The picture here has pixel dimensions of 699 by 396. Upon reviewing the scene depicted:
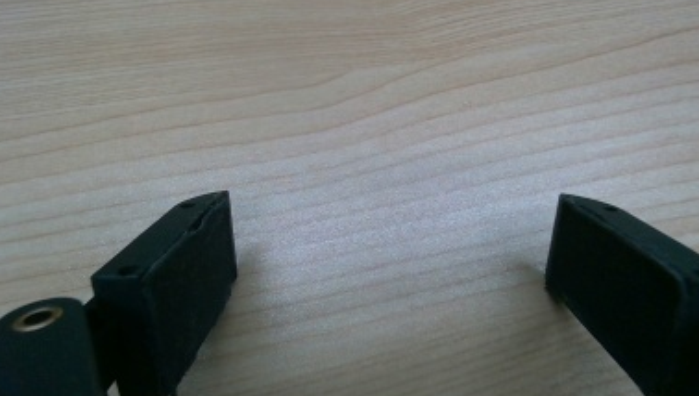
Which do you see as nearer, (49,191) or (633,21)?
(49,191)

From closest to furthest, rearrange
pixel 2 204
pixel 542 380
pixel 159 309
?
pixel 159 309
pixel 542 380
pixel 2 204

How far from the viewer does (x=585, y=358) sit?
0.305 feet

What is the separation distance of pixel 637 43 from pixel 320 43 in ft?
0.373

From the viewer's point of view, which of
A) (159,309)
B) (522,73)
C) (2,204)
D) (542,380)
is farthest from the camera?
(522,73)

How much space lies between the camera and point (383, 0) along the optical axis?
0.500 ft

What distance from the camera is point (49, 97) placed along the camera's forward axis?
0.429ft

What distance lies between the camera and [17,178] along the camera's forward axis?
11.6 centimetres

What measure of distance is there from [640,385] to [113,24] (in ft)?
0.605

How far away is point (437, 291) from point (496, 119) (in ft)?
0.196

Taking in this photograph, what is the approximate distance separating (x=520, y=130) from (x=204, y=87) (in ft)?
0.337

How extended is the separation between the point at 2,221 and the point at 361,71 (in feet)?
0.372

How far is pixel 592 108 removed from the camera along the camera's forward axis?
0.128 m

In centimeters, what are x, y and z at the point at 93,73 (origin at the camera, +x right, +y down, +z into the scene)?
(-8.7, -4.2, 13.6)

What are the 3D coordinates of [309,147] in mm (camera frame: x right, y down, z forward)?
(-12, -15, 121)

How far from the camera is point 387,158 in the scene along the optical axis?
4.69 inches

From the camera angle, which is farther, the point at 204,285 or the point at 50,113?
the point at 50,113

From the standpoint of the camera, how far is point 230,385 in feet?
0.298

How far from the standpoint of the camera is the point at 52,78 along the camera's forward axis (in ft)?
0.441

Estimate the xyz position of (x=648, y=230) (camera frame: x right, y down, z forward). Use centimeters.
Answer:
(5.4, 0.6, 7.2)

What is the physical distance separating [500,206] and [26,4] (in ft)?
0.610

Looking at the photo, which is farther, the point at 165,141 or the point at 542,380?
the point at 165,141

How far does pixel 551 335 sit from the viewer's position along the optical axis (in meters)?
0.095
